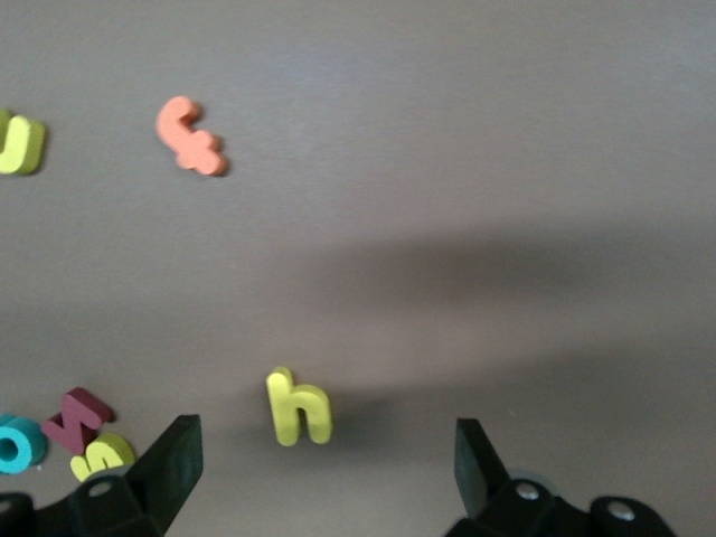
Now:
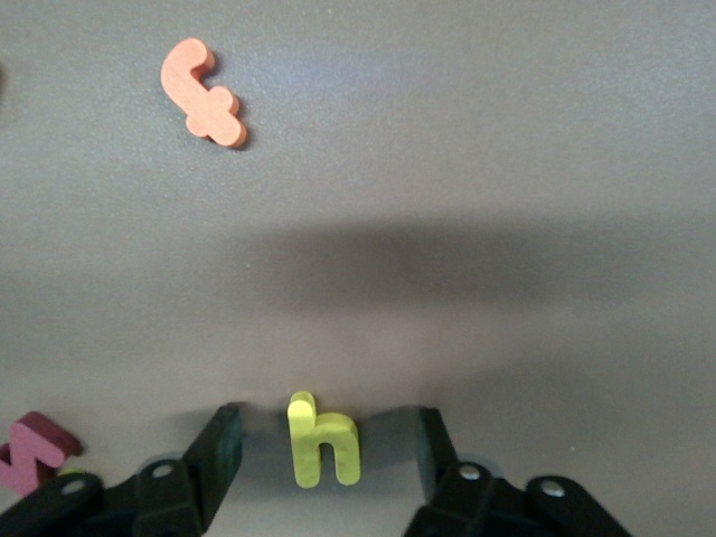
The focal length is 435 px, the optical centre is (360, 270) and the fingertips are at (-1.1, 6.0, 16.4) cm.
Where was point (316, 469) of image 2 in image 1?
[294, 429]
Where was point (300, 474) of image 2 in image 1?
[281, 434]
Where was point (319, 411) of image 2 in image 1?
[296, 383]
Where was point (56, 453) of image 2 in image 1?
[95, 419]
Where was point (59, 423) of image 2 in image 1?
[97, 396]
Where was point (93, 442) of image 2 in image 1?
[122, 411]
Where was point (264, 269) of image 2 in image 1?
[245, 268]
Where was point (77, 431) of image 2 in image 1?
[111, 402]
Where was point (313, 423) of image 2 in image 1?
[289, 391]
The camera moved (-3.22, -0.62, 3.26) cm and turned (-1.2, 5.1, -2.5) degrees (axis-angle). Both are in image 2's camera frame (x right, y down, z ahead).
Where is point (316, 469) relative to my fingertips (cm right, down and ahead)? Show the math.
In image 1: (294, 429)
Lens distortion: small
With the camera's turn undone = (294, 429) rotated by (1.2, -5.1, 2.5) degrees = (248, 418)
Parallax in x = 248 - 316 = -68 px
Pixels from centre = 248 - 360 = -112 px
Depth = (focal length * move right - pixels from centre * move ahead) / parallax = (435 * (-3.22) - (-112) * 3.26) / (-68) = (-1400.7 - (-365.12)) / (-68) = -1035.58 / (-68) = 15.2 cm
Right of the camera = (x - centre x) * depth / focal length = (316 - 360) * 15.2 / 435 = -1.5 cm
Down from the camera = (y - centre y) * depth / focal length = (469 - 270) * 15.2 / 435 = 7.0 cm
From the fingertips = (right, down, depth) - fingertips = (-1.5, 7.0, 15.2) - (-1.1, 6.0, 16.4) = (-0.4, 1.0, -1.2) cm
Would the fingertips close on that exact spot? yes
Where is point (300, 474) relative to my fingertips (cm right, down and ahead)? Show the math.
In image 1: (281, 434)
Lens distortion: small
With the camera's turn undone = (281, 434) rotated by (1.2, -5.1, 2.5) degrees = (234, 423)
Parallax in x = 234 - 300 = -66 px
Pixels from centre = 234 - 360 = -126 px
Depth = (focal length * move right - pixels from centre * move ahead) / parallax = (435 * (-3.22) - (-126) * 3.26) / (-66) = (-1400.7 - (-410.76)) / (-66) = -989.94 / (-66) = 15.0 cm
Right of the camera = (x - centre x) * depth / focal length = (300 - 360) * 15.0 / 435 = -2.1 cm
Down from the camera = (y - centre y) * depth / focal length = (474 - 270) * 15.0 / 435 = 7.0 cm
From the fingertips = (right, down, depth) - fingertips = (-2.1, 7.0, 15.0) - (-1.1, 6.0, 16.4) = (-1.0, 1.0, -1.4) cm
Would the fingertips close on that exact spot? yes
